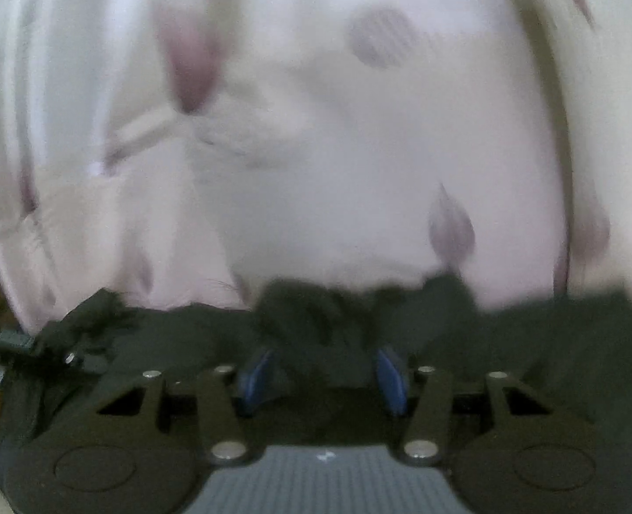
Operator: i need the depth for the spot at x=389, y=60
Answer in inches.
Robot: 10.8
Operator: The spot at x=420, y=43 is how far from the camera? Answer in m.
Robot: 0.257
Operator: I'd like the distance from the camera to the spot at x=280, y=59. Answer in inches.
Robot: 11.5
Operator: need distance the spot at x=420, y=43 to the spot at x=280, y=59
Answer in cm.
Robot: 14.1
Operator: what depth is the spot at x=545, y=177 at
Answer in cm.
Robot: 26.1
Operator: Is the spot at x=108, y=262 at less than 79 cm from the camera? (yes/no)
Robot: Yes
